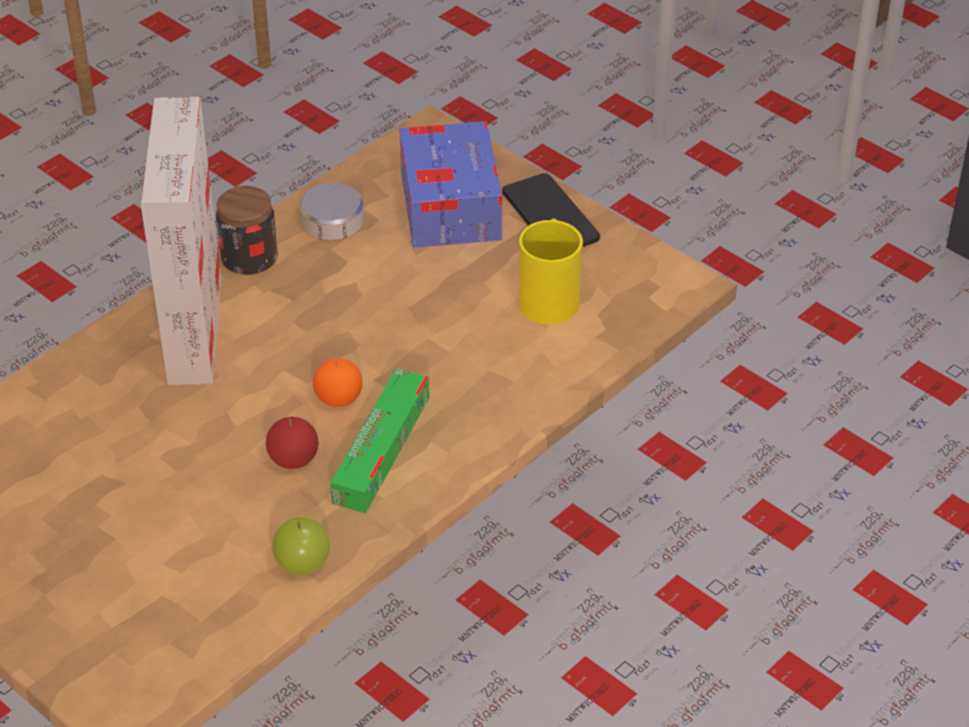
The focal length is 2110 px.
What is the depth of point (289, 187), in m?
4.130
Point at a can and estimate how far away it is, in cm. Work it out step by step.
Pixel: (331, 211)
Opposite edges: (300, 211), (363, 211)
Apparent size = 363 − 300 = 63 px
Actual size ≈ 8.4 cm
Depth = focal length × actual size ÷ apparent size = 2110 × 8.4 ÷ 63 = 281.3 cm
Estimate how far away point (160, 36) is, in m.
4.486
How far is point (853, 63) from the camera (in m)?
4.418
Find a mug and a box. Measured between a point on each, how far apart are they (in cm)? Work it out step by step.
Mug: at (550, 272), depth ≈ 262.2 cm
Box: at (379, 440), depth ≈ 248.7 cm
Difference in the image plane ≈ 28.9 cm
Depth difference = 262.2 − 248.7 = 13.5 cm
Distance = √(difference in the image plane² + depth difference²) = √(28.9² + 13.5²) = 31.9 cm
